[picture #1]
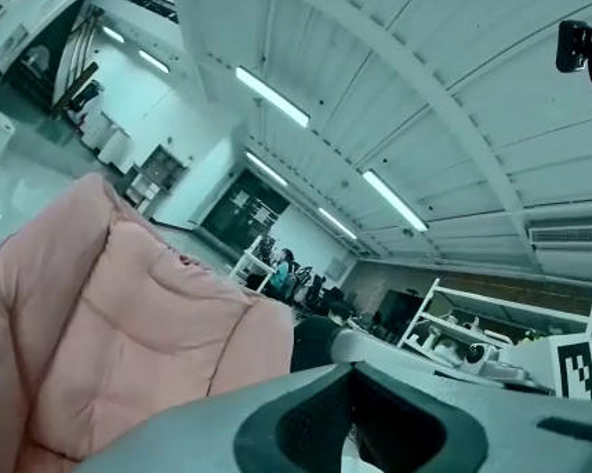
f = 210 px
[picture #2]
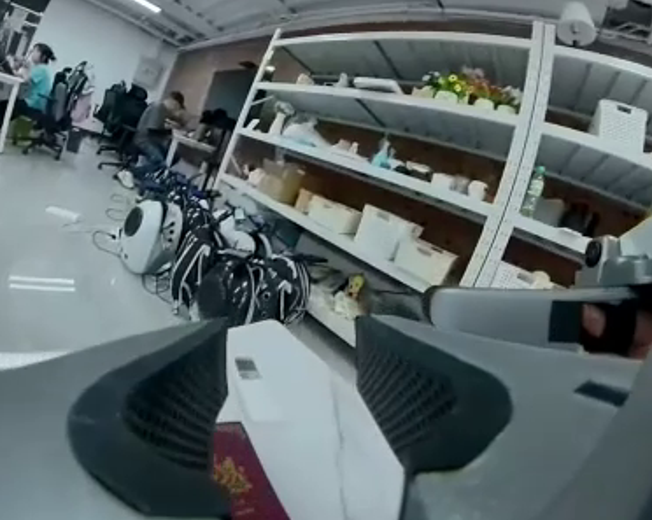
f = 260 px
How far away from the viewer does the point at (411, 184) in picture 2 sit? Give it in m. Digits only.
1.24
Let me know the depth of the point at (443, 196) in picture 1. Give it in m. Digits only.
2.31
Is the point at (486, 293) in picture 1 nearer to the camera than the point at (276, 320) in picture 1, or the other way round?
point at (276, 320) in picture 1
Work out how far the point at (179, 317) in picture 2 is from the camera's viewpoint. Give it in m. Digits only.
1.20
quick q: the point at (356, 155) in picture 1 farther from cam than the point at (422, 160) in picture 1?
Yes
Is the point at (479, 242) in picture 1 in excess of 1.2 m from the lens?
Yes
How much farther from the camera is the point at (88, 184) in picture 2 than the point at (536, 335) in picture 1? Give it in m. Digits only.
0.90
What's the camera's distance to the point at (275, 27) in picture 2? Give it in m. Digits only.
2.48
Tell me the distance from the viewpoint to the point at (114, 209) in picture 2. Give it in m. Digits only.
1.77
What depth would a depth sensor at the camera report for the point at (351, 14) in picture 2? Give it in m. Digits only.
1.88
